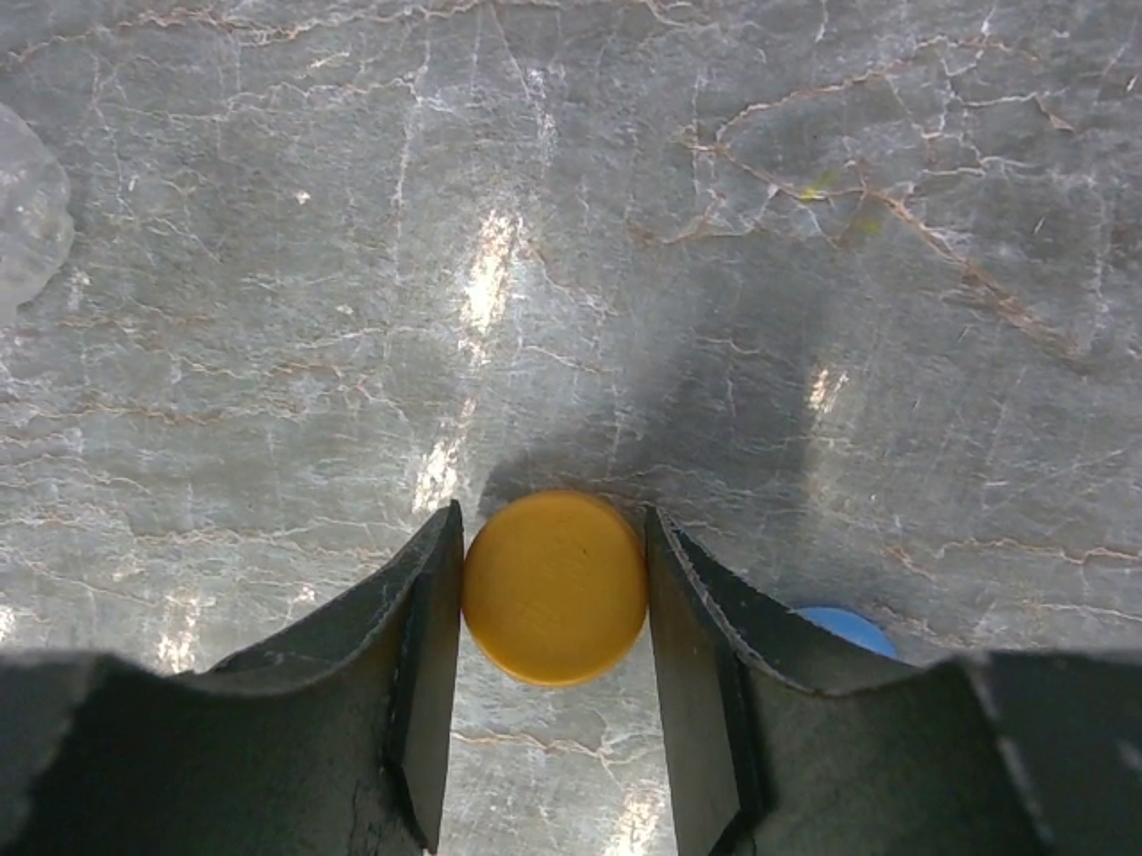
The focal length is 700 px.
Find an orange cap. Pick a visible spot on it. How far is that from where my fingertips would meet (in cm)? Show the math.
Where the fingertips would meet: pixel (558, 527), depth ~ 14.9 cm
Orange cap: pixel (554, 589), depth ~ 13.7 cm
Forward = object depth - fingertip depth = 13.7 - 14.9 = -1.2 cm
Right of the fingertips ~ -0.1 cm
Down from the fingertips ~ 1.1 cm
Total distance = sqrt(forward**2 + right**2 + down**2) = sqrt((-1.2)**2 + (-0.1)**2 + 1.1**2) = 1.6 cm
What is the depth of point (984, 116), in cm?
12.4
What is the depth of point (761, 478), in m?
0.146
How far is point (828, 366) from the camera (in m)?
0.139
